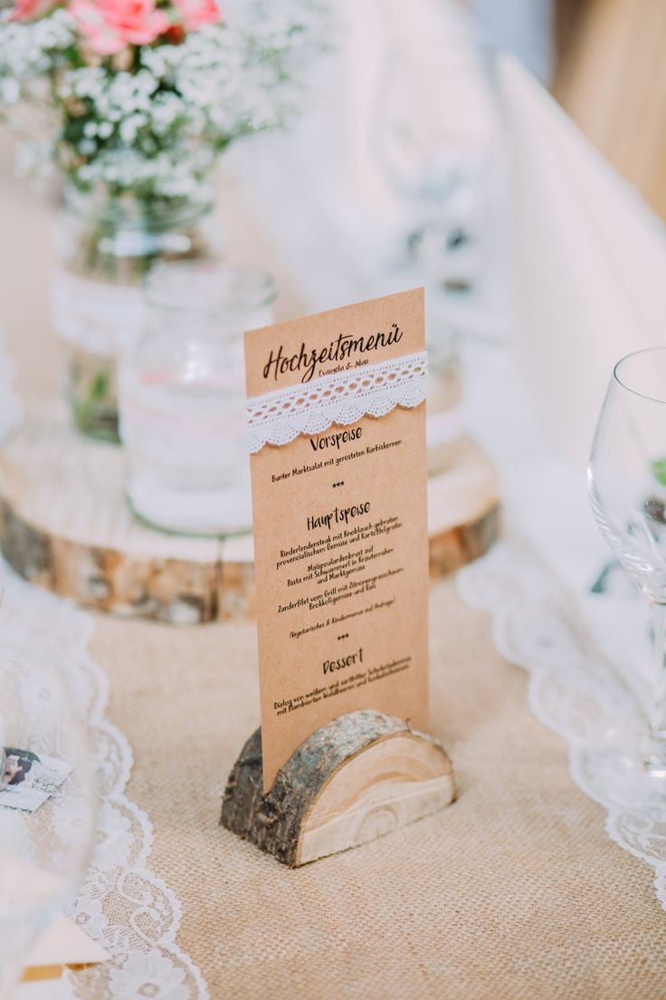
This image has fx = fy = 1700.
### What does the clear glass jar at (192, 398) measure lengthwise? Roughly is fine.
5in

